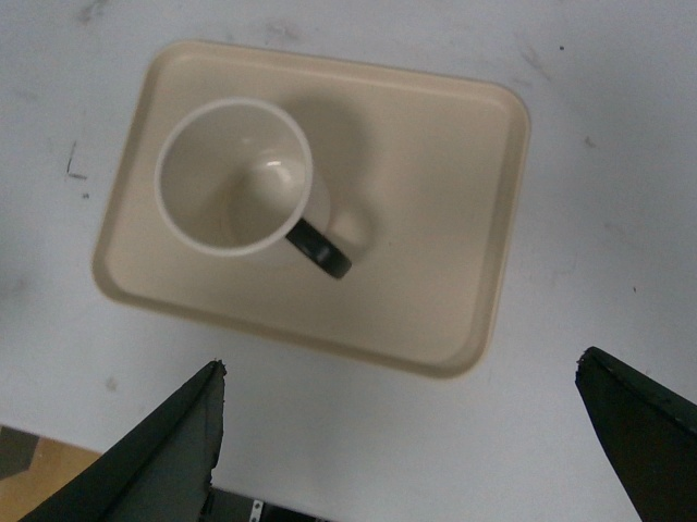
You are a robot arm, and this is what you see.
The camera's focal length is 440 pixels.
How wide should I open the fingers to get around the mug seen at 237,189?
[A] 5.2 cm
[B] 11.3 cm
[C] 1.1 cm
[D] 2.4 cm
B
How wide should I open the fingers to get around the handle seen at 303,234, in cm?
1.5 cm
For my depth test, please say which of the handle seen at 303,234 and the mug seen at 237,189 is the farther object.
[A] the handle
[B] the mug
B
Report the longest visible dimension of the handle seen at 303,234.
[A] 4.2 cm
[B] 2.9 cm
A
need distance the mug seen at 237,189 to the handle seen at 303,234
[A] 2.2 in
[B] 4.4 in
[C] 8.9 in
B
